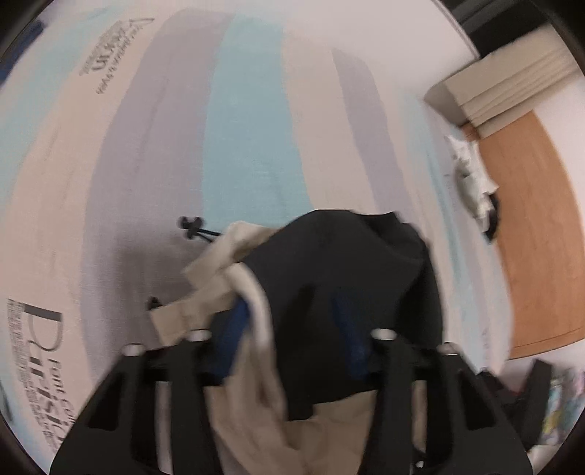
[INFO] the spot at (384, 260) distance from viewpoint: 16 centimeters
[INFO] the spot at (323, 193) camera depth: 33 centimeters
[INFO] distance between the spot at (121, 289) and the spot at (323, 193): 29 centimeters
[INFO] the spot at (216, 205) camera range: 25 centimeters
